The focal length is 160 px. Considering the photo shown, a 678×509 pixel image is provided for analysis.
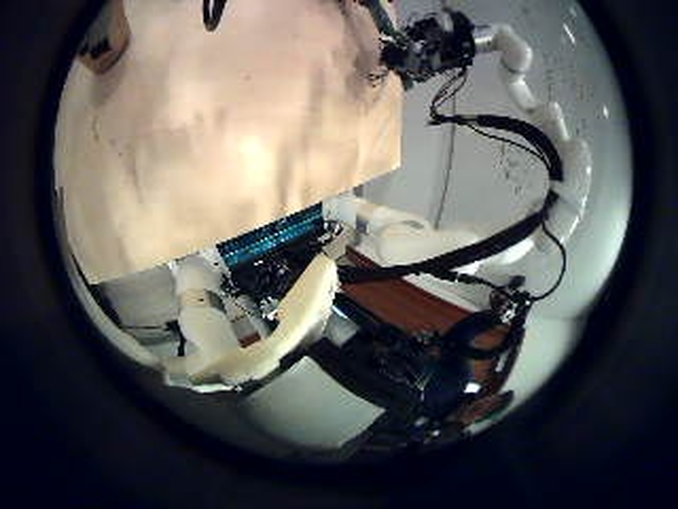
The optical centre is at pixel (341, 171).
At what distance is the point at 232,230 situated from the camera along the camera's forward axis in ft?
0.93

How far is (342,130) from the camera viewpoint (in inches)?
17.61

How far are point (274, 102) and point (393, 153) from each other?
533 mm

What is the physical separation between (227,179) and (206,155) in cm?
6.0

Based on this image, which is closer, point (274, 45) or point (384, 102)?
point (274, 45)

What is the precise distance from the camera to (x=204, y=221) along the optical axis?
241 mm

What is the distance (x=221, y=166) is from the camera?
0.25m

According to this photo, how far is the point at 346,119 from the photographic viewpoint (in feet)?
1.48

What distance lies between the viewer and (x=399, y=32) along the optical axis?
296 millimetres

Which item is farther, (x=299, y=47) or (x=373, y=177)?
(x=373, y=177)

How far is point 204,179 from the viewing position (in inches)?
9.23

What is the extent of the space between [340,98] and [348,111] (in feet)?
0.15

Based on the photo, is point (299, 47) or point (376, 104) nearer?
point (299, 47)

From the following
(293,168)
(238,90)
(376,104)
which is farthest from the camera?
(376,104)

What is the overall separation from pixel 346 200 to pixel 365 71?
0.42 metres

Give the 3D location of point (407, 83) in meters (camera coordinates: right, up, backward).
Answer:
(0.159, 0.211, -0.337)

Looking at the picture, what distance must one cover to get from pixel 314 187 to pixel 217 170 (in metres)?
0.24

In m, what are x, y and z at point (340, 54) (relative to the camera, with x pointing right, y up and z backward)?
(-0.004, 0.327, -0.382)

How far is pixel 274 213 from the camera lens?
348mm

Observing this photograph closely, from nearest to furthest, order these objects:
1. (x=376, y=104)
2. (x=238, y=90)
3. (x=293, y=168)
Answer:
1. (x=238, y=90)
2. (x=293, y=168)
3. (x=376, y=104)

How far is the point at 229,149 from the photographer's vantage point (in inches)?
10.23

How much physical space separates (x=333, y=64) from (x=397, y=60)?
173 mm

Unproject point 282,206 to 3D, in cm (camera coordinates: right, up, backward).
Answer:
(-13.8, -8.2, -36.2)
